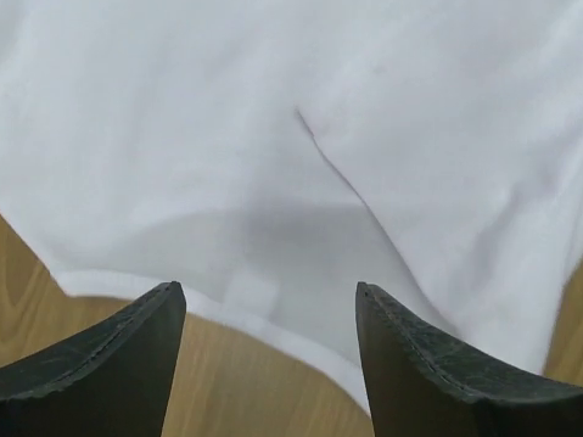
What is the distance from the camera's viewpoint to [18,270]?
0.258m

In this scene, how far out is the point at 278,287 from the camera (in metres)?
0.248

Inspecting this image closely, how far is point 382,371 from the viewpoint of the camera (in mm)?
105

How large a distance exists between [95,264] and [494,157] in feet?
0.702

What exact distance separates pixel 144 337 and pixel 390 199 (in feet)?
0.530

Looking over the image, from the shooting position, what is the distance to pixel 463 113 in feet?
0.774

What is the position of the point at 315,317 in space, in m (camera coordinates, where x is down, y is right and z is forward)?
(0.052, 0.013, 0.248)

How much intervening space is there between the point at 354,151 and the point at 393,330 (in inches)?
5.99

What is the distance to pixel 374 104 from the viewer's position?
0.239 m

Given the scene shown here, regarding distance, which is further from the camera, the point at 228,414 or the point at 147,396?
the point at 228,414

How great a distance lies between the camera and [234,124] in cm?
24.5

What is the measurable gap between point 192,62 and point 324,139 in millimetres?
77

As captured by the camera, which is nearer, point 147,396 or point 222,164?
point 147,396

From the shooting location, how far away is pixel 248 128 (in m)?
0.244

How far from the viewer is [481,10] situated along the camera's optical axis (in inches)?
9.13

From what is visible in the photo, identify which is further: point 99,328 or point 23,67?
point 23,67

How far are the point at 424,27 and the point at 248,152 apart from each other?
0.344ft

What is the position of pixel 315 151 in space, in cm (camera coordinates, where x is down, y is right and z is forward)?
(-3.4, 1.2, 24.3)

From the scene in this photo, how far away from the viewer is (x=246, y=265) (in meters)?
0.249

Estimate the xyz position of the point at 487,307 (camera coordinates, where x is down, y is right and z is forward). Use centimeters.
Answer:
(4.5, 10.0, 24.1)

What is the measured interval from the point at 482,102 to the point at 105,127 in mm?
191
